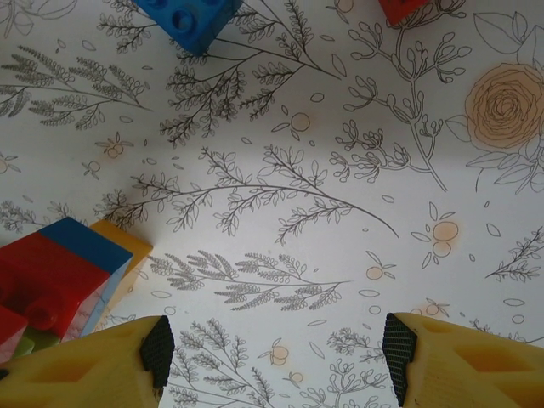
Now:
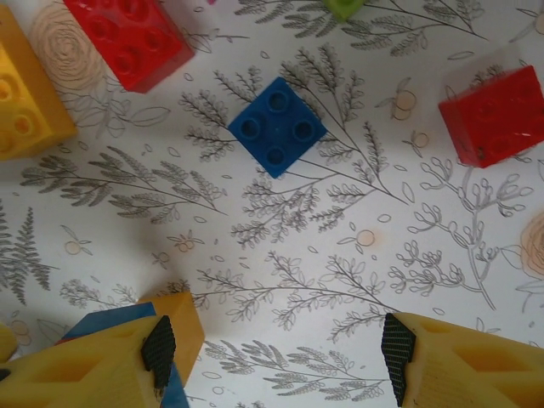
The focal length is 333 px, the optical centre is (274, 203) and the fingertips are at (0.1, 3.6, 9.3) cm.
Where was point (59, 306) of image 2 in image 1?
out of view
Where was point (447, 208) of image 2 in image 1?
[383, 80]
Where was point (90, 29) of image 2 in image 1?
out of view
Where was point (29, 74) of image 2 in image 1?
out of view
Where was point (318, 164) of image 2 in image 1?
[240, 43]
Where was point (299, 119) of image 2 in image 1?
out of view
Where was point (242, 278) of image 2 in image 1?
[178, 181]
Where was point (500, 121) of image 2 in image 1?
out of view
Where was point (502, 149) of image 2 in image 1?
out of view
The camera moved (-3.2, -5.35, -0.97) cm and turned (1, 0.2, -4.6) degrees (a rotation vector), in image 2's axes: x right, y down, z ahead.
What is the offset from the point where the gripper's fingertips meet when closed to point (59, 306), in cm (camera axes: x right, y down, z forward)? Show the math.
Same point in image 1: out of view, so can't triangulate
Depth by eye ≈ 19.3 cm
Right of the camera ≈ -12.7 cm
Down from the camera ≈ 6.0 cm
From the fingertips = (right, down, depth) - fingertips = (-12.7, 6.0, 19.3) - (0.1, 3.6, 9.3) = (-12.8, 2.4, 10.0) cm
Between the fingers? no
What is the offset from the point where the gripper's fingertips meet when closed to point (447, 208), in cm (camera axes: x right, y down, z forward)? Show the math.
Same point in image 1: (383, 80)
Lens distortion: small
Without the rotation = (383, 80) rotated by (-1, -0.2, 4.6) degrees = (390, 96)
Shift in y = 96 - 208 = -112 px
Pixels from centre = 96 - 203 = -107 px
Depth = (focal length * move down - pixels from centre * move ahead) / shift = (333 * (-5.35) - (-107) * (-0.97)) / (-112) = (-1781.55 - 103.79) / (-112) = -1885.34 / (-112) = 16.8 cm
Right of the camera = (x - centre x) * depth / focal length = (447 - 274) * 16.8 / 333 = 8.7 cm
Down from the camera = (y - centre y) * depth / focal length = (208 - 203) * 16.8 / 333 = 0.3 cm
From the fingertips = (right, down, depth) - fingertips = (8.7, 0.3, 16.8) - (0.1, 3.6, 9.3) = (8.6, -3.3, 7.5) cm
Between the fingers? no
